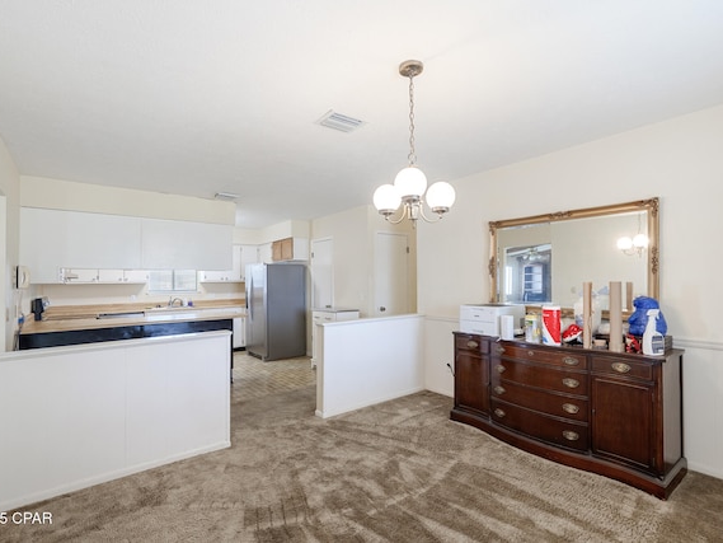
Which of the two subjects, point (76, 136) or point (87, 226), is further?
point (87, 226)

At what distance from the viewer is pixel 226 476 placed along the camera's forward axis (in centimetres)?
259

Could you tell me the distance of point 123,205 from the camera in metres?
4.80

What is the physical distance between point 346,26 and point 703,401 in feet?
10.8

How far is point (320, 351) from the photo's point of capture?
3.76 metres

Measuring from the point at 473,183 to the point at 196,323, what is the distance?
12.4 ft

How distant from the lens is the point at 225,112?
264cm

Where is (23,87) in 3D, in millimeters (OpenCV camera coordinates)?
(-2023, -1104, 2300)

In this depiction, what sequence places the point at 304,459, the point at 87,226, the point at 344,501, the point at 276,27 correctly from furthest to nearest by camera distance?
the point at 87,226 → the point at 304,459 → the point at 344,501 → the point at 276,27

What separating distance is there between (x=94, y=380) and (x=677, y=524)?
3612 millimetres

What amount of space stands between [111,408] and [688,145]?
4410 mm

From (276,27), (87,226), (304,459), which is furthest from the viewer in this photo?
(87,226)

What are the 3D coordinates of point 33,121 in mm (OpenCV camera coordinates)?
(-2386, -1092, 2796)

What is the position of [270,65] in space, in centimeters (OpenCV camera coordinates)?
(-50, -112, 207)

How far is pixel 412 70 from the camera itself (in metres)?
2.07

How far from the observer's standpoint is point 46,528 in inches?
82.2

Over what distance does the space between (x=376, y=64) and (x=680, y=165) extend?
2.32m

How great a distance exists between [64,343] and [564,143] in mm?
5417

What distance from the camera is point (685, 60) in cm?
199

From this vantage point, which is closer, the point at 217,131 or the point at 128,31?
the point at 128,31

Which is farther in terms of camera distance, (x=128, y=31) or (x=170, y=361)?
(x=170, y=361)

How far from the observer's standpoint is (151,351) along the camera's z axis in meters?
2.77

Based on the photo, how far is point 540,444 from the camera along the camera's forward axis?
2840 mm
